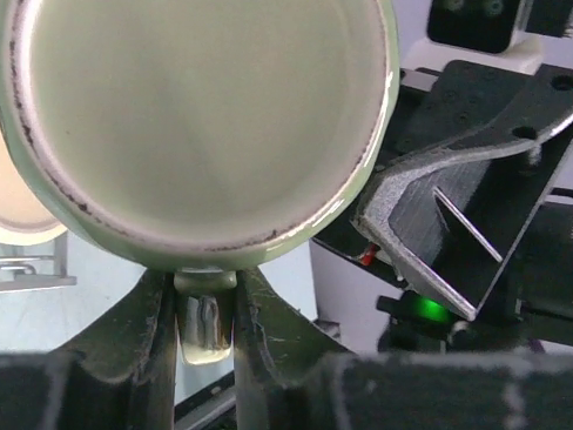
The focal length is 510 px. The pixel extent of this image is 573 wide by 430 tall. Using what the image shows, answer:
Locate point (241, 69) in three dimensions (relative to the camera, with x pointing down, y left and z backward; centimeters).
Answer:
(-2.7, 0.9, -9.3)

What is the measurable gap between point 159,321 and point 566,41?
0.660 meters

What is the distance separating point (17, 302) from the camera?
413 millimetres

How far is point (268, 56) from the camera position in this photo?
0.094 meters

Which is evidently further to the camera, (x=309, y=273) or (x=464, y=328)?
(x=309, y=273)

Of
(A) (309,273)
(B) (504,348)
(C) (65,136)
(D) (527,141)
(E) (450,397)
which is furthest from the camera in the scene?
(A) (309,273)

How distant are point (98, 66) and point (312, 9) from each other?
1.61 inches

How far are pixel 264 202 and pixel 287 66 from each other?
1.03 inches

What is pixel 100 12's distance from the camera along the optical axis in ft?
0.281

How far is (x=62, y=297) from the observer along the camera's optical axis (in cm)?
44.9

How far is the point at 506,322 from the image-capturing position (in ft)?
0.941

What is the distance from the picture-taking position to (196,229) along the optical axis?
9.5 cm

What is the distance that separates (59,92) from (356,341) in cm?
81.7

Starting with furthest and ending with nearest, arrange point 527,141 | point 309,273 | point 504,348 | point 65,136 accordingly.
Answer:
point 309,273 > point 504,348 > point 527,141 > point 65,136

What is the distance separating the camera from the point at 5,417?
3.0 centimetres

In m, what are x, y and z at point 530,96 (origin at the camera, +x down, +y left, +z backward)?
(-0.044, -0.089, -0.199)

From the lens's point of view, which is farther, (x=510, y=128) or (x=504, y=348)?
(x=504, y=348)

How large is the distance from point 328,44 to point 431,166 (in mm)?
68

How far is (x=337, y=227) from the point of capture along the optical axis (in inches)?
8.68

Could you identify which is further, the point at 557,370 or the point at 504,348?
the point at 504,348

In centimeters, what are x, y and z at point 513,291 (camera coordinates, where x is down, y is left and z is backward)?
(3.9, -11.3, -27.3)

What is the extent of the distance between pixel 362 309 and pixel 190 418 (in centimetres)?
35.3

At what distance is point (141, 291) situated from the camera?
102mm
